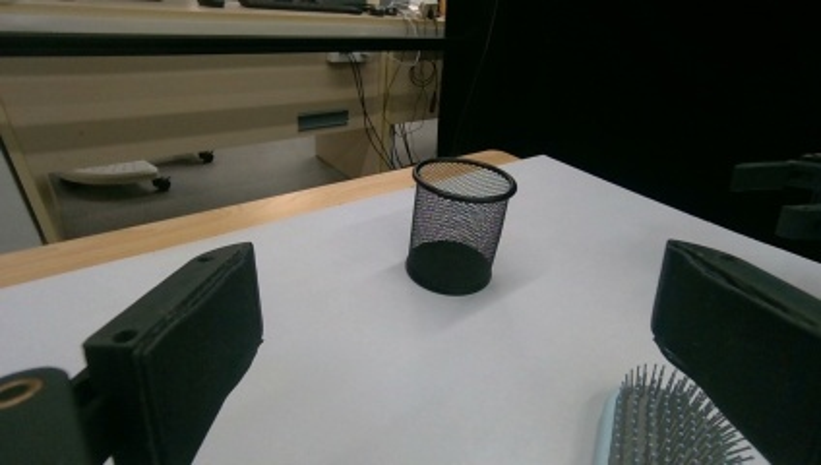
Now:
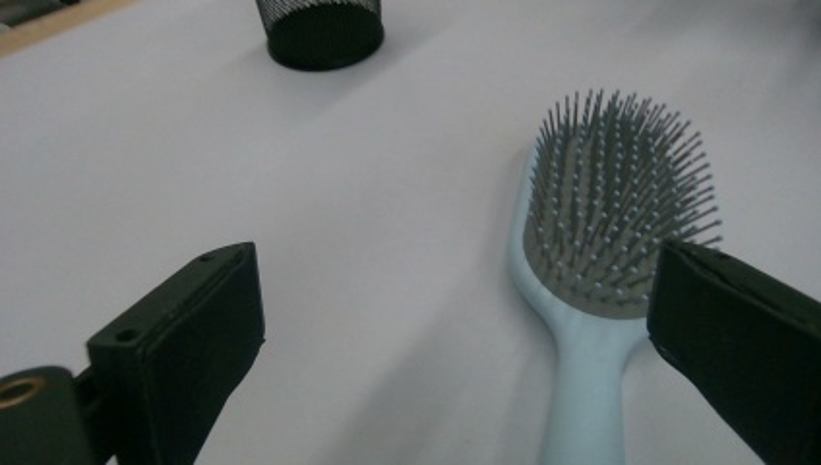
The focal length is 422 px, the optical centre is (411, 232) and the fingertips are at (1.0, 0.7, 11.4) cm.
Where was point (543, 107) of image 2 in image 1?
[622, 364]
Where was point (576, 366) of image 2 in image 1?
out of view
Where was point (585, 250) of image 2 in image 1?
out of view
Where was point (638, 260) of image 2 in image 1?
out of view
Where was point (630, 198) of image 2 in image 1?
[691, 461]
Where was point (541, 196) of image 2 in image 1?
[621, 440]
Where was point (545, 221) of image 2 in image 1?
[627, 463]
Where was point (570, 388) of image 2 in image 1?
out of view
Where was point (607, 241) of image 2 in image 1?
out of view
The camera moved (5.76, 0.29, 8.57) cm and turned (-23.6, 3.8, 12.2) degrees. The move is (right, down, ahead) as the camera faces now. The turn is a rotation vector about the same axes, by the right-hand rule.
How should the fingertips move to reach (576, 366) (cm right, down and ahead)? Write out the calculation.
Same point in image 1: out of view, so can't triangulate
Depth ~ 14.2 cm
Right of the camera = (x - centre x) * depth / focal length = (576 - 411) * 14.2 / 422 = 5.6 cm
Down from the camera = (y - centre y) * depth / focal length = (366 - 232) * 14.2 / 422 = 4.5 cm
From the fingertips = (right, down, depth) - fingertips = (5.6, 4.5, 14.2) - (1.0, 0.7, 11.4) = (4.6, 3.8, 2.8) cm
Would closing now pinch that exact spot? no
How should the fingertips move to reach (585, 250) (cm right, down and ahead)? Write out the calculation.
Same point in image 1: out of view, so can't triangulate
Depth ~ 15.2 cm
Right of the camera = (x - centre x) * depth / focal length = (585 - 411) * 15.2 / 422 = 6.3 cm
Down from the camera = (y - centre y) * depth / focal length = (250 - 232) * 15.2 / 422 = 0.6 cm
From the fingertips = (right, down, depth) - fingertips = (6.3, 0.6, 15.2) - (1.0, 0.7, 11.4) = (5.3, -0.1, 3.8) cm
Would closing now pinch that exact spot? no
